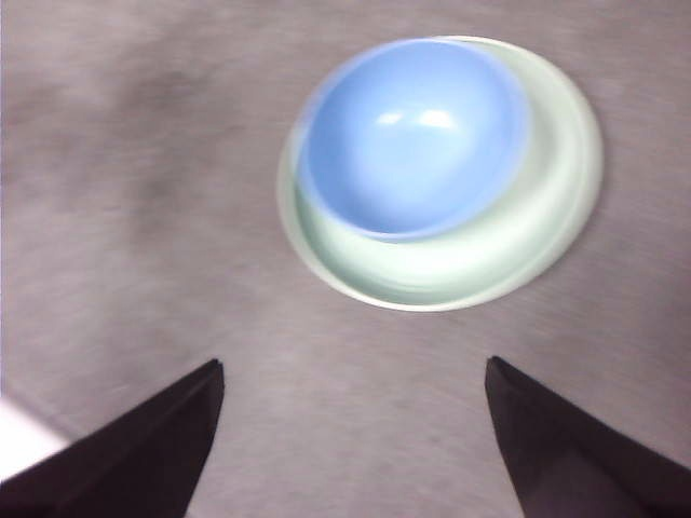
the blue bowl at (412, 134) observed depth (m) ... 0.362
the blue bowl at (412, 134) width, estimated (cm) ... 13.8
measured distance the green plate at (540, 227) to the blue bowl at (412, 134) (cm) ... 11.6
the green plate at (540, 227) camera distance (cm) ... 30.9
